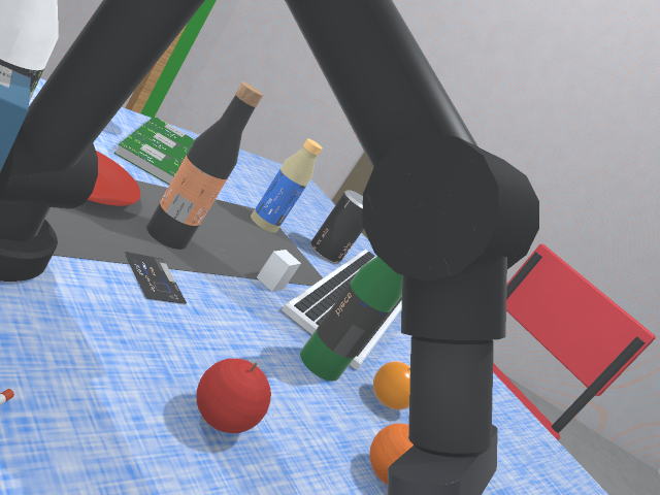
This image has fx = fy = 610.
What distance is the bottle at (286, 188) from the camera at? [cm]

102.2 centimeters

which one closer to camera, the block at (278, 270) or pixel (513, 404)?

the block at (278, 270)

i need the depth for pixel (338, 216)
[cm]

107.3 centimeters

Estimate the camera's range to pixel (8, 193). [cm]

52.5 centimeters

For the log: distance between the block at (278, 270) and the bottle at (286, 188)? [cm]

20.6 centimeters

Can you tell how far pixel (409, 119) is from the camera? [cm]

34.0 centimeters

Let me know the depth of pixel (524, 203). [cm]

34.1 centimeters

